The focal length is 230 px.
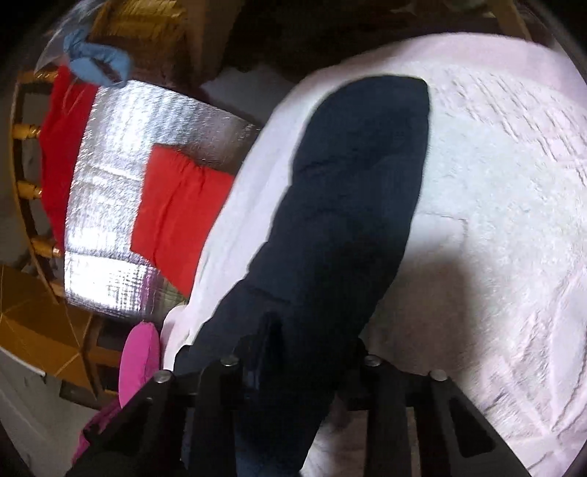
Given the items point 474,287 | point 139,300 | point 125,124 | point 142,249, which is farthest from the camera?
point 139,300

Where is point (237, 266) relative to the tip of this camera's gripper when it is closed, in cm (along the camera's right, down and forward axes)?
(-8.1, -2.5, 16.6)

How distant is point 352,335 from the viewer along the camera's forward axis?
0.102 m

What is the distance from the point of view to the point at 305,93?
275 mm

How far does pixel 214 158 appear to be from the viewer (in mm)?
661

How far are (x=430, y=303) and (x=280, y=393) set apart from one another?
79 mm

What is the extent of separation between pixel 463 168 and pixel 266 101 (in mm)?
758

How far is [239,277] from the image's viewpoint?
28.3 cm

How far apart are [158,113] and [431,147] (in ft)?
2.491

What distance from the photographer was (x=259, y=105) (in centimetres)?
63.0

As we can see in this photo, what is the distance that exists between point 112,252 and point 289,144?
2.706 ft

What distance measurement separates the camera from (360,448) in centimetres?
8.8

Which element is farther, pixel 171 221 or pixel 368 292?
pixel 171 221

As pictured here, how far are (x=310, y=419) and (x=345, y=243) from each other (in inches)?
3.59

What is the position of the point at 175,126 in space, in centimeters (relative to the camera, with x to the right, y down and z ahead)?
(-38.8, -42.0, 54.9)

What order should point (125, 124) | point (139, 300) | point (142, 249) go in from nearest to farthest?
point (125, 124), point (142, 249), point (139, 300)

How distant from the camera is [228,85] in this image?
0.551 meters

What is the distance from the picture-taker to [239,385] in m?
0.072

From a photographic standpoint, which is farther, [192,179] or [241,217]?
[192,179]

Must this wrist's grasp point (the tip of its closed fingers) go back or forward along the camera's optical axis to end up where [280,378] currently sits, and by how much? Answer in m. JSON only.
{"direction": "back", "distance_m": 0.039}

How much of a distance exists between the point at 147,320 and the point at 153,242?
1.581 ft

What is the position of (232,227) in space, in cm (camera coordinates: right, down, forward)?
(-11.1, -5.2, 37.3)

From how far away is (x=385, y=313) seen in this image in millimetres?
109

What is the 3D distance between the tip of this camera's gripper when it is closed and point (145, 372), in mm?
541

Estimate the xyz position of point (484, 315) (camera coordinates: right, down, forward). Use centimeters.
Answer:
(7.6, 2.3, 6.6)

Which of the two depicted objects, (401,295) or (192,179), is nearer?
(401,295)

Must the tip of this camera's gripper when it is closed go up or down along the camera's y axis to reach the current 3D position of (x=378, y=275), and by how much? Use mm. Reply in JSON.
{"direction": "up", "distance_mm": 28}
